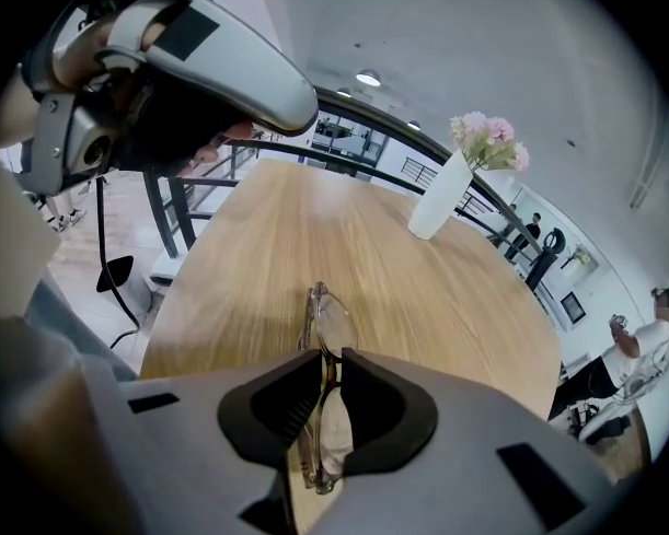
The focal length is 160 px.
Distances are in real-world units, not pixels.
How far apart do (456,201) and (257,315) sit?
1.263ft

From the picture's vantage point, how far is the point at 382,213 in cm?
37.2

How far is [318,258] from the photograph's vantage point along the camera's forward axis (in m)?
0.198

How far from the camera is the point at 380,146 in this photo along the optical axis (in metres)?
4.824

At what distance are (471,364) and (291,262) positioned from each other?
0.252m

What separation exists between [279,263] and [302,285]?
3.7 cm

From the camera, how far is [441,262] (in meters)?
0.306

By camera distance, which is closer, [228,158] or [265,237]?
[265,237]

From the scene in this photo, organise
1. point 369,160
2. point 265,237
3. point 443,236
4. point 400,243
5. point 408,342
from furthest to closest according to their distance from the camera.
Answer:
1. point 369,160
2. point 443,236
3. point 400,243
4. point 265,237
5. point 408,342

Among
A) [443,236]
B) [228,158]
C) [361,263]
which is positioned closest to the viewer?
[361,263]

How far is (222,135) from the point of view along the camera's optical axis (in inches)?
2.63

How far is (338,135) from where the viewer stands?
4639 millimetres

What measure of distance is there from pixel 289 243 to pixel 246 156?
2.391 metres

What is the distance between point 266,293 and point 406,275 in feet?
0.630

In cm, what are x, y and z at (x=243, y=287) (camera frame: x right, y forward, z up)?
(-8.4, 14.1, -1.8)

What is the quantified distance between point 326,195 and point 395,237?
17.4 cm

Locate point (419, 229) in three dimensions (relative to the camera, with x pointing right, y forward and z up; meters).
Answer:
(0.190, 0.339, 0.085)

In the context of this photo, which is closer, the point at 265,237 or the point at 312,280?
the point at 312,280

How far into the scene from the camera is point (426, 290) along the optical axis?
22.2 cm

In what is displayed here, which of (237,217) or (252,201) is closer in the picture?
(237,217)

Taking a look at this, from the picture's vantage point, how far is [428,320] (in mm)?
183

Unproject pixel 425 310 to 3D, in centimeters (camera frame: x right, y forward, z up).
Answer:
(11.7, 19.4, -5.5)

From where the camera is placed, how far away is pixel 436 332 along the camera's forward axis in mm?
173
